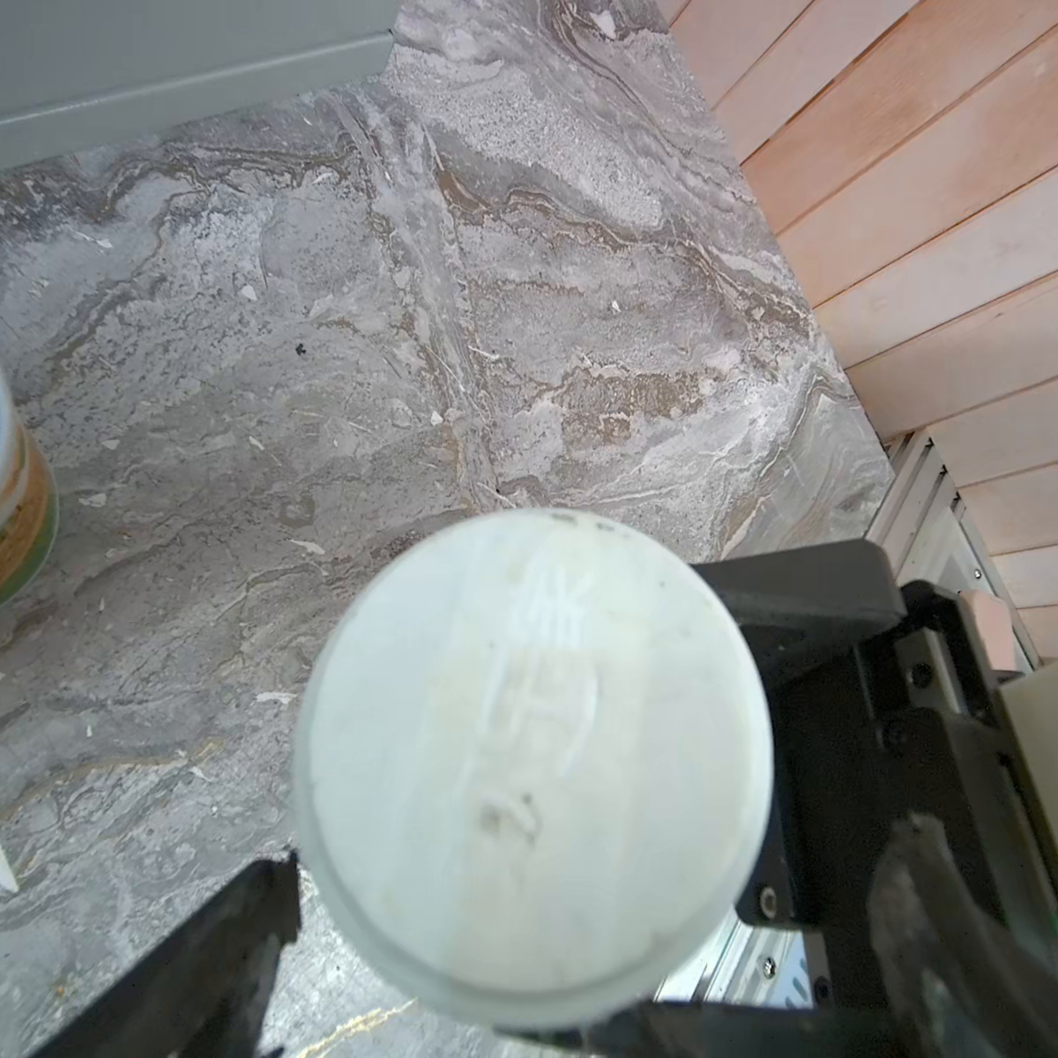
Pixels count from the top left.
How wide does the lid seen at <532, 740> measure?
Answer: 6 cm
